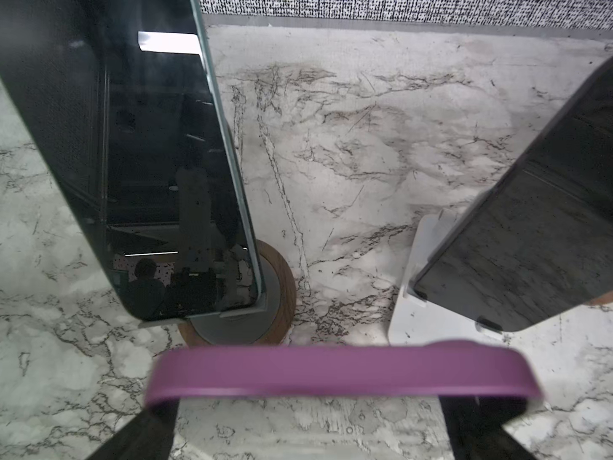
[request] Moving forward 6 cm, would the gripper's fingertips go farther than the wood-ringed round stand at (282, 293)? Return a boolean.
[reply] False
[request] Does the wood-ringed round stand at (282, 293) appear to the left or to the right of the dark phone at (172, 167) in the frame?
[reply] right
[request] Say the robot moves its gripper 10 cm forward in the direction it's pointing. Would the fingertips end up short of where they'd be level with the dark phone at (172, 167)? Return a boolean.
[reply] False
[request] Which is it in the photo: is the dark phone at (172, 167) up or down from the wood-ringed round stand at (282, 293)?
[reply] up
